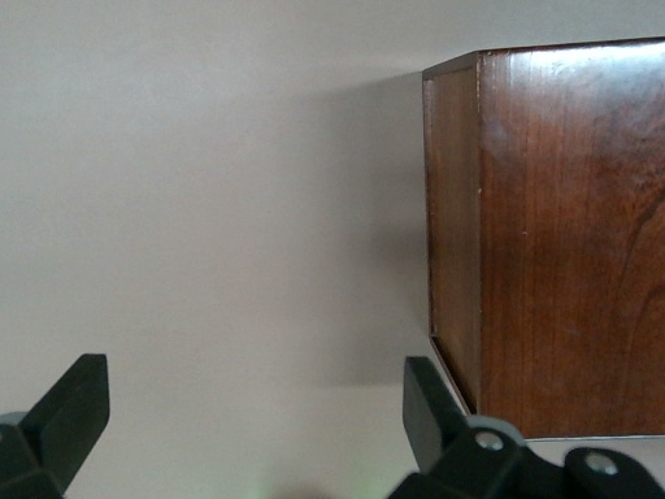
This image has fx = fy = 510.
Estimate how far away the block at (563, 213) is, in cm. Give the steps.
Real size ≈ 33.7 cm
Edges: (560, 46), (568, 435)
Size in pixels = √((568 - 560)² + (435 - 46)²) = 389 px
Depth = focal length · real size / size in pixels = 510 · 33.7 / 389 = 44.2 cm
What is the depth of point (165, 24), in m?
0.615
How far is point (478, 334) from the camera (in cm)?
43.9
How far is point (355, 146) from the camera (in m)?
0.625
